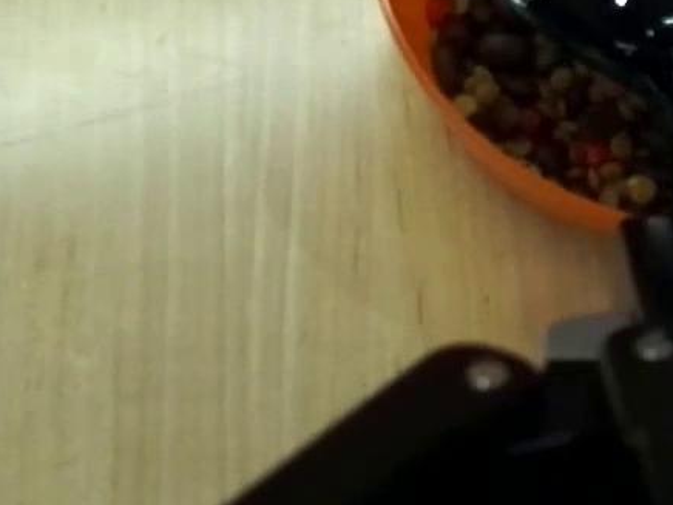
The spot at [358, 229] has a depth from the camera of 237 millimeters.
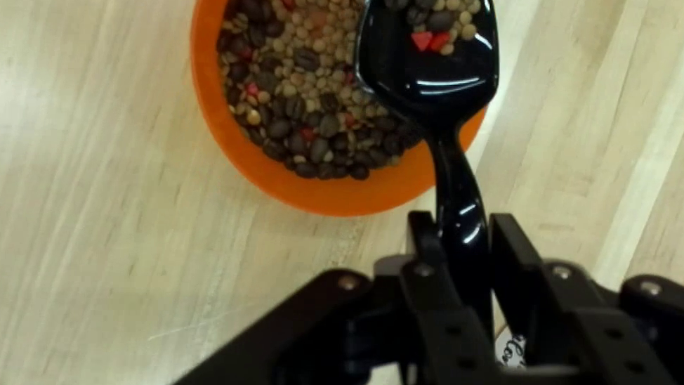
The spot at [356, 171] has a depth from the camera of 223 millimeters.
